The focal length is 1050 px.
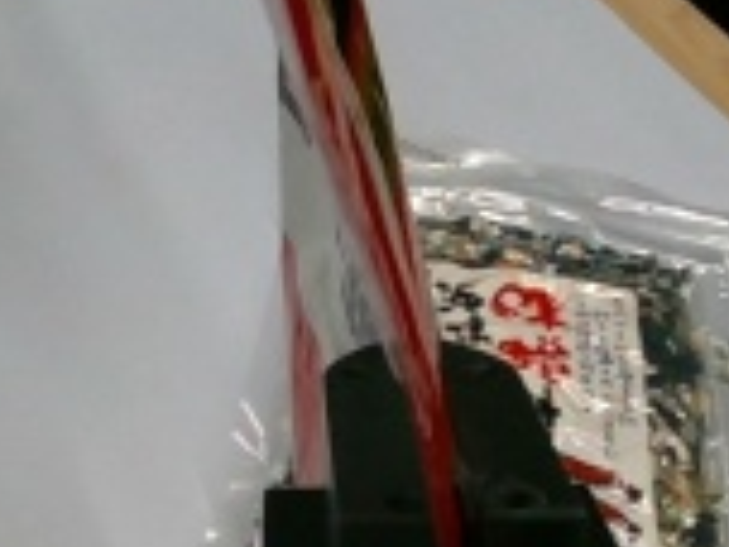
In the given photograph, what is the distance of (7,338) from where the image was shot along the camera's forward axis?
0.37 metres

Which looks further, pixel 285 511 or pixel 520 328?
pixel 520 328

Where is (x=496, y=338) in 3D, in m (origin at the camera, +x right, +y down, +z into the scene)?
(0.047, 0.024, 0.379)

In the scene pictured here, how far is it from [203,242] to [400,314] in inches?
13.33

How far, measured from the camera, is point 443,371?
0.356 feet

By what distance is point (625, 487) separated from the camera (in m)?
0.34

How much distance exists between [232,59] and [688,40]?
0.25 meters

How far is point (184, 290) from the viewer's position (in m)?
0.40

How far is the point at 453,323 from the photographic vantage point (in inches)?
15.13

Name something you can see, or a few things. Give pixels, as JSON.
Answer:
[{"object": "red bag", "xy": [318, 69]}]

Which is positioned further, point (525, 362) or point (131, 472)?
point (525, 362)

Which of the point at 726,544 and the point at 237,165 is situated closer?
the point at 726,544

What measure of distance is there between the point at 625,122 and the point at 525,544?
1.483ft

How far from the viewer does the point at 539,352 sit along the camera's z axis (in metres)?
0.38

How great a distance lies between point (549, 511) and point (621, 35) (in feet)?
1.69

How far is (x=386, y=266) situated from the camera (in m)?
0.09

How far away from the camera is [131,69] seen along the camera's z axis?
0.49 m

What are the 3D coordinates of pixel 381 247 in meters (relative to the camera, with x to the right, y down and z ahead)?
(0.001, -0.002, 0.086)
